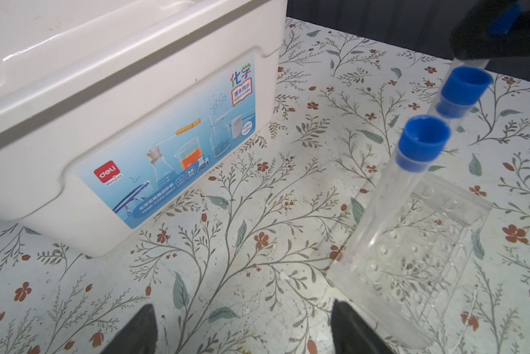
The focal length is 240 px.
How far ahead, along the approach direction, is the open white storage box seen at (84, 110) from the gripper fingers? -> 0.093 m
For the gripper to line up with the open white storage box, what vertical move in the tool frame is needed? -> up by 0.054 m
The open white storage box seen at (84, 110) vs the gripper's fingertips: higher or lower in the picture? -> higher
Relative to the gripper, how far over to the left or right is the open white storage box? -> left by 0.097 m
